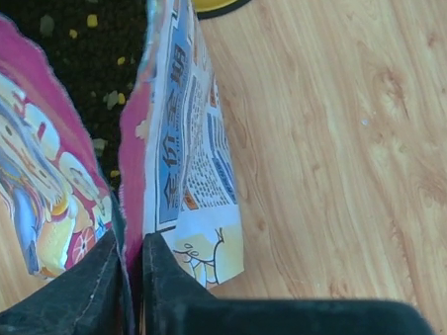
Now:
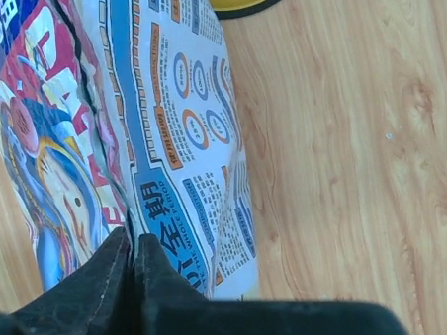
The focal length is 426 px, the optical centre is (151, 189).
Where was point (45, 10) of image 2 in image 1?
moved
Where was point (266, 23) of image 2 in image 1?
[238, 21]
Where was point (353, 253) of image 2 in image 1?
[342, 238]
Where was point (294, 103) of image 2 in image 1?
[270, 94]
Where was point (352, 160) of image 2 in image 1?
[332, 146]
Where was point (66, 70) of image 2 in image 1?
moved
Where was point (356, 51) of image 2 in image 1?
[325, 44]
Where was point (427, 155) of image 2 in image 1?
[404, 139]
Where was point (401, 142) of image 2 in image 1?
[377, 127]
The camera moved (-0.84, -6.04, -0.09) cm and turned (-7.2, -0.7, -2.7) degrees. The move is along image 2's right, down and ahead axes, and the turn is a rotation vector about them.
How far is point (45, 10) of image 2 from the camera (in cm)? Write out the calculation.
In image 1: it moved, so can't triangulate
Estimated depth ~ 15.5 cm
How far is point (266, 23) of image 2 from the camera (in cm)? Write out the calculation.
In image 1: (238, 21)
Lens distortion: small
Corrected for the turn = (238, 21) rotated by (7.2, 0.7, 2.7) degrees = (258, -40)
Shift in y = -40 - 23 = -63 px
Pixels from centre = -40 - 189 = -229 px
Depth = (focal length * move down - pixels from centre * move ahead) / shift = (426 * (-6.04) - (-229) * (-0.09)) / (-63) = (-2573.04 - 20.61) / (-63) = -2593.65 / (-63) = 41.2 cm
